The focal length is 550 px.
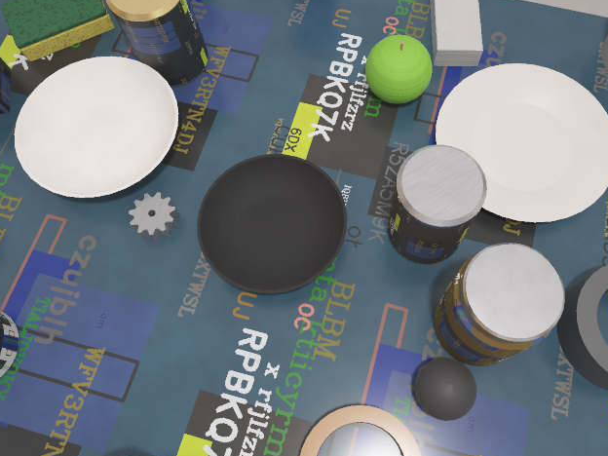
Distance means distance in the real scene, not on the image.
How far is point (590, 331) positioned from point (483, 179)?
0.159 metres

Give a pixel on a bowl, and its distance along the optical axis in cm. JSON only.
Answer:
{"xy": [272, 223], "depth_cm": 55.5}

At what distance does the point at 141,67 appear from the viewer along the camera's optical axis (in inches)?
23.41

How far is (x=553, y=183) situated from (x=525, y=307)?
0.214 m

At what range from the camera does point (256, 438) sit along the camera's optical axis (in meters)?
0.489

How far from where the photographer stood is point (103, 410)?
0.507 metres

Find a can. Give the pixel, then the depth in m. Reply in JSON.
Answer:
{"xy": [162, 34], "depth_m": 0.547}

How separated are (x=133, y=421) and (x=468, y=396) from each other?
0.292 m

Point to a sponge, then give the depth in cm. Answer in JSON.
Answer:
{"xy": [55, 21], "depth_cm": 63.1}

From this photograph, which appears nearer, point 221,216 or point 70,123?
point 221,216

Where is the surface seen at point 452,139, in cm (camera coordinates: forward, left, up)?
(56.5, -15.4, 9.1)

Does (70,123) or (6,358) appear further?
(70,123)

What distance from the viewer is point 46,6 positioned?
640mm

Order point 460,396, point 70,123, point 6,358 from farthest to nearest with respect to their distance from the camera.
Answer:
point 70,123
point 6,358
point 460,396

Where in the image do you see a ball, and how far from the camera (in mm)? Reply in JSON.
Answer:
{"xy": [445, 389], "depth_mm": 442}

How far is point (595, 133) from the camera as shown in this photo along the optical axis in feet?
1.822

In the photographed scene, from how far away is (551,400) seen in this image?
18.91 inches

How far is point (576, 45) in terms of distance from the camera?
0.611 meters

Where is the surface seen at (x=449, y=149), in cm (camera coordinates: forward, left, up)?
(45.3, -12.1, 6.5)

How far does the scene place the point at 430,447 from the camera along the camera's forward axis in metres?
0.475

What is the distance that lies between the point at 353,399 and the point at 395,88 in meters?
0.304
